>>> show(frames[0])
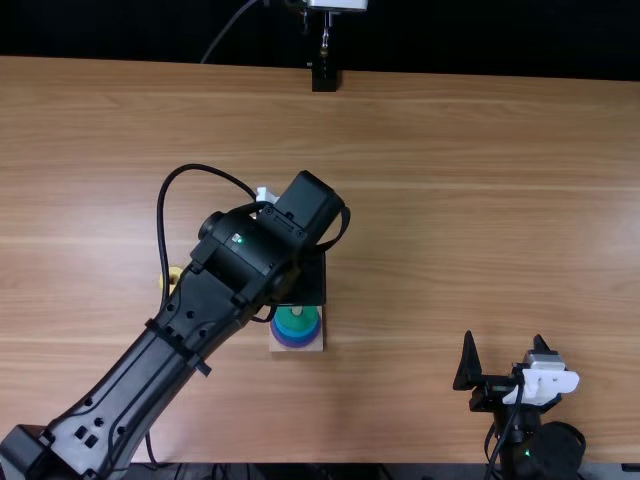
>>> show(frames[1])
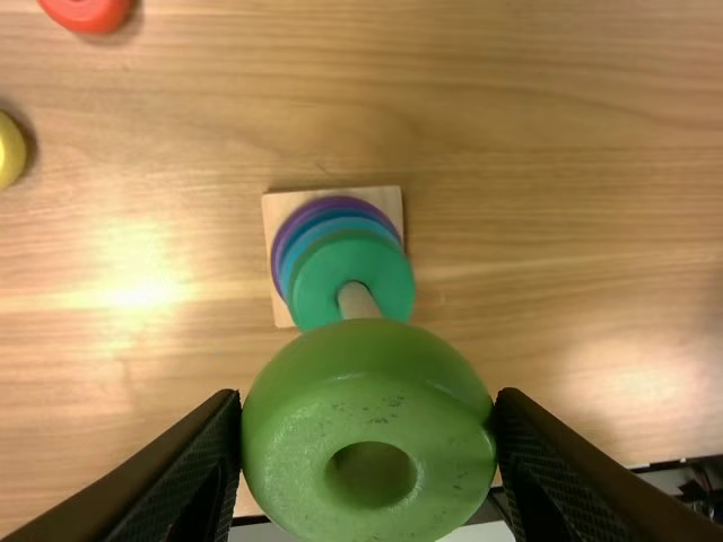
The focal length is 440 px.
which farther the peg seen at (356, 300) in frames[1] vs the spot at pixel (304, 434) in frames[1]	the peg seen at (356, 300) in frames[1]
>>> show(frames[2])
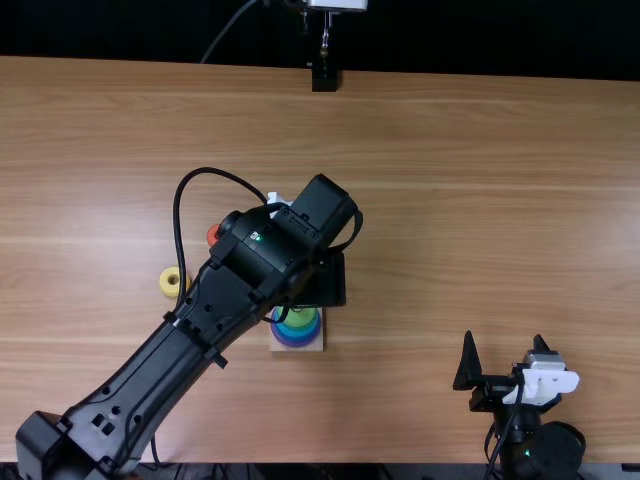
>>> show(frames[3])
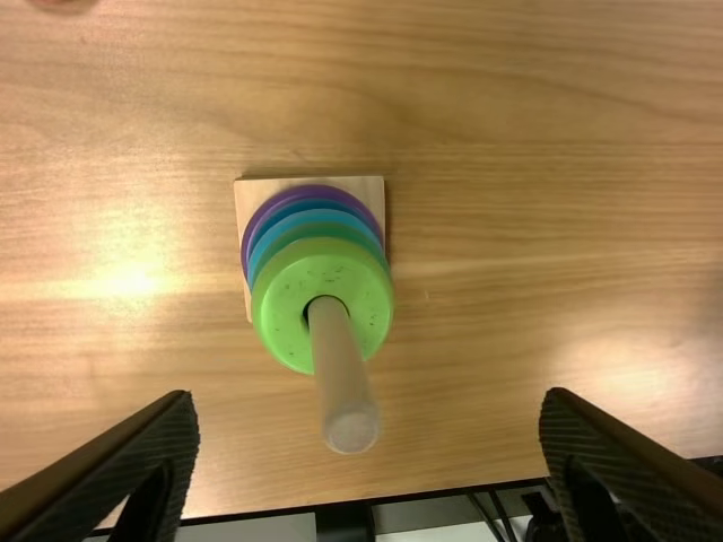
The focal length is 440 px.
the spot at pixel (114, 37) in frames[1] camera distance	24.1 cm
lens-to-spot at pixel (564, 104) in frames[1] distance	29.0 cm
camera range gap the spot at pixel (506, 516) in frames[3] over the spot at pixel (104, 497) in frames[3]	30.8 cm
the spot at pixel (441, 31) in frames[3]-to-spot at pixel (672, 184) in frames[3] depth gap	5.2 cm
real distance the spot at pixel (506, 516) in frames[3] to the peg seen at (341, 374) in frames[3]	34.1 cm
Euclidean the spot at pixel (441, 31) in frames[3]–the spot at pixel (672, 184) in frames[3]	19.4 cm
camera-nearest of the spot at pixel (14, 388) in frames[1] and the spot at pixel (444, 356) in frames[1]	the spot at pixel (444, 356) in frames[1]
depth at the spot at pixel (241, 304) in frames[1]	29.0 cm
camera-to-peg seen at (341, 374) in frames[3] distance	11.4 cm
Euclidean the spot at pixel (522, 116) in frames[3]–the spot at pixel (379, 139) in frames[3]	9.1 cm
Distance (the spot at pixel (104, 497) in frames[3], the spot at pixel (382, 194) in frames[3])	20.9 cm
